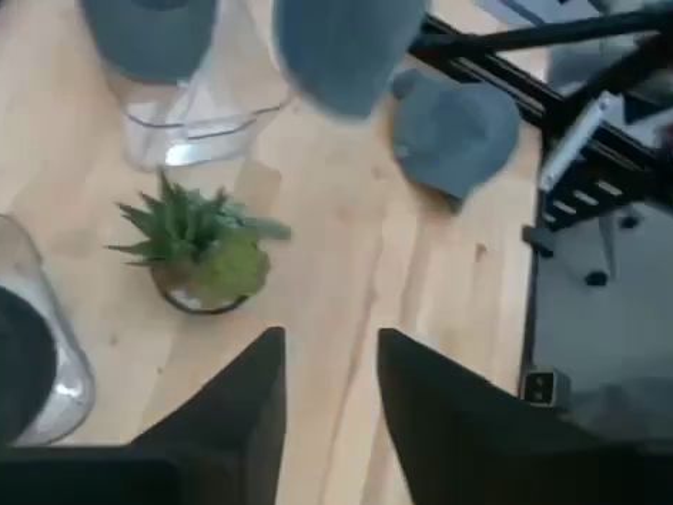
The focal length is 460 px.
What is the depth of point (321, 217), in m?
0.545
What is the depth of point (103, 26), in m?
0.424
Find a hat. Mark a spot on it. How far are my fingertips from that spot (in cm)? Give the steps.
Where the fingertips would meet: pixel (326, 343), depth ~ 11.0 cm
Hat: pixel (151, 33), depth ~ 42.8 cm
Ahead = object depth - fingertip depth = 42.8 - 11.0 = 31.8 cm
Right of the fingertips ~ -13.3 cm
Down from the fingertips ~ -23.2 cm
Distance = sqrt(ahead**2 + right**2 + down**2) = sqrt(31.8**2 + (-13.3)**2 + (-23.2)**2) = 41.5 cm
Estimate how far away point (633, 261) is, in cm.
209.1
